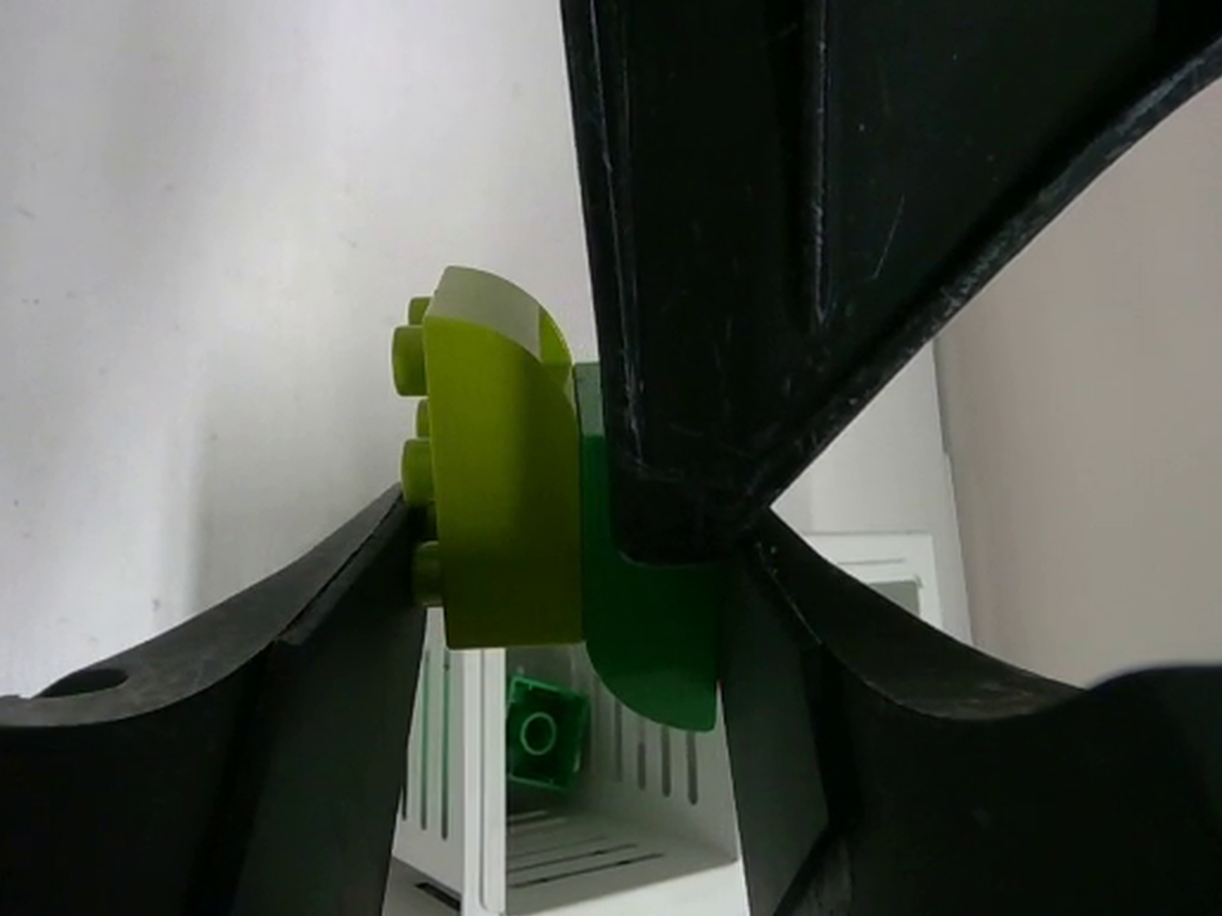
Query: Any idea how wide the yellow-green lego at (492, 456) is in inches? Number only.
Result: 1.0
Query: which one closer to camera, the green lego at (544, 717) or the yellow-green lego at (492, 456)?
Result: yellow-green lego
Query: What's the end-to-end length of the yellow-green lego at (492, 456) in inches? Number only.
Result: 2.0
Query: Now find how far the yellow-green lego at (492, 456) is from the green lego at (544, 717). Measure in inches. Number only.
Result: 8.6
